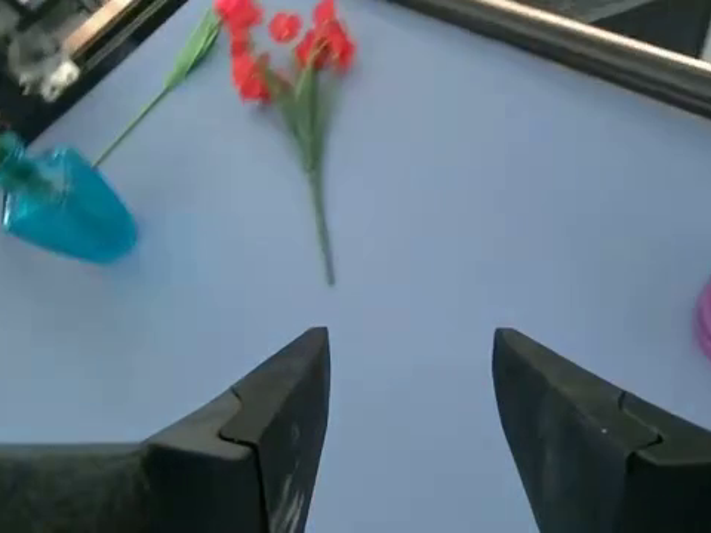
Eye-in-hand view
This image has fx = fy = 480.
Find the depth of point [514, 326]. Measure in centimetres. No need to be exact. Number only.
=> 30
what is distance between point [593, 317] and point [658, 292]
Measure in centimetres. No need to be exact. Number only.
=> 4
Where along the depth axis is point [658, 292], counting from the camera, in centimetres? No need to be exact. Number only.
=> 27
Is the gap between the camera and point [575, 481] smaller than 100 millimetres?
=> Yes.
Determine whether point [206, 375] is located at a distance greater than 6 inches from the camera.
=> Yes.
